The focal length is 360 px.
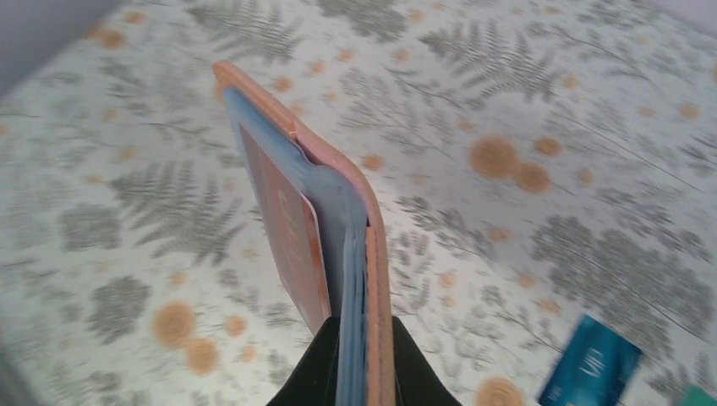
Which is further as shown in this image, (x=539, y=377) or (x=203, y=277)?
(x=203, y=277)

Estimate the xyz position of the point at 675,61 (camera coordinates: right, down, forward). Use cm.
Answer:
(33.1, -15.2, 37.7)

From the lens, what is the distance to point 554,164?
352mm

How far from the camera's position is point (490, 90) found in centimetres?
38.1

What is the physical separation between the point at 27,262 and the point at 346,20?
1.377ft

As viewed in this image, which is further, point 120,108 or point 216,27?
point 216,27

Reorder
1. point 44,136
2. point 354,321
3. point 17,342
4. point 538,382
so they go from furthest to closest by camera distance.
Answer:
point 44,136
point 17,342
point 538,382
point 354,321

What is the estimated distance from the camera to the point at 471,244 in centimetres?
33.4

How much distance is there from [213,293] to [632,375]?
1.196ft

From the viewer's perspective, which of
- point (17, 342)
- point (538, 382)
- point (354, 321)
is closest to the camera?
point (354, 321)

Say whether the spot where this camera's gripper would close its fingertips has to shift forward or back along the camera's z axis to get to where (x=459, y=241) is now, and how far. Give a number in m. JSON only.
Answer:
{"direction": "forward", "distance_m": 0.240}

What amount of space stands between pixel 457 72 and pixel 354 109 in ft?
0.390

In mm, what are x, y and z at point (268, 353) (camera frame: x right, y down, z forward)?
(-80, 129, 316)

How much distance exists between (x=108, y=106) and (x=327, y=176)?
0.439 metres

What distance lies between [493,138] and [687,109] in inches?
7.73

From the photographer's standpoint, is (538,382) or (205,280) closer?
(538,382)

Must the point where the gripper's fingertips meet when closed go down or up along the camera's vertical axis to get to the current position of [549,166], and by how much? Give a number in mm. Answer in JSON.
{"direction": "up", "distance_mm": 73}

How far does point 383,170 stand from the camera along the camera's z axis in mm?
361

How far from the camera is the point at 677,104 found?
362 mm

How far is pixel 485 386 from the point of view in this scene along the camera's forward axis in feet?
0.977

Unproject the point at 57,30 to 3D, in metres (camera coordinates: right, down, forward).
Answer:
(-0.376, -0.218, 0.447)

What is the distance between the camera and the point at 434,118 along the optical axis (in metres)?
0.375

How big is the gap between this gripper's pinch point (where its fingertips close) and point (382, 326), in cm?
4.1

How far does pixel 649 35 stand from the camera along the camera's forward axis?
38.8cm

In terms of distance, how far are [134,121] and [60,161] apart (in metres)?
0.087

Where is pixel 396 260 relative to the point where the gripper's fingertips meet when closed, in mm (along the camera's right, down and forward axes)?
(31, 15, 238)

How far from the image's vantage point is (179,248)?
350 mm
